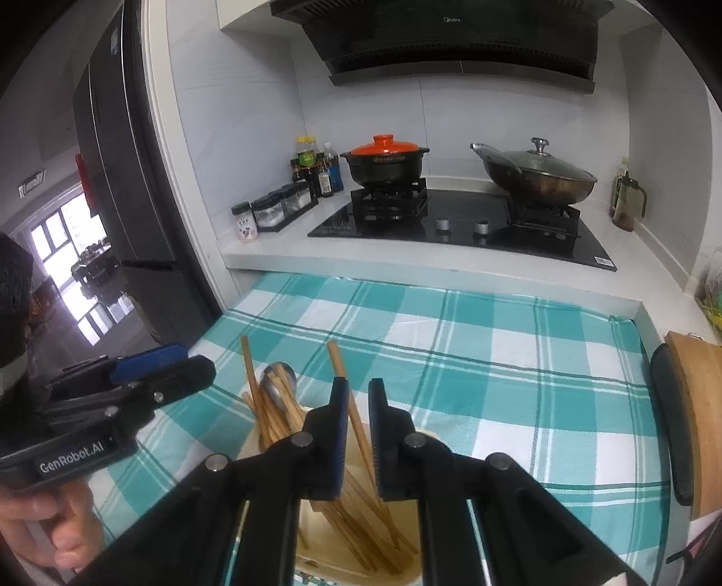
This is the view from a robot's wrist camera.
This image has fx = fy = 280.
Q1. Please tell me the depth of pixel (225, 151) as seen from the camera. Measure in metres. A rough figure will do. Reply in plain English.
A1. The camera sees pixel (225, 151) at a depth of 0.63 metres.

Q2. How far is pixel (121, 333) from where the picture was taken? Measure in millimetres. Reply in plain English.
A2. Pixel (121, 333) lies at roughly 1943 millimetres from the camera.

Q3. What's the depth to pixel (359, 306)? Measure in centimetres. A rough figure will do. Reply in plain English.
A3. Pixel (359, 306) sits 51 centimetres from the camera.

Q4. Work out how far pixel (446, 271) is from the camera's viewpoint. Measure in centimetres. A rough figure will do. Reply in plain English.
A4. In camera coordinates, pixel (446, 271) has a depth of 48 centimetres.

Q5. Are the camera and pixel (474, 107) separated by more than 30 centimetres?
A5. yes

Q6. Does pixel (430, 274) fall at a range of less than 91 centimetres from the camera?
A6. yes

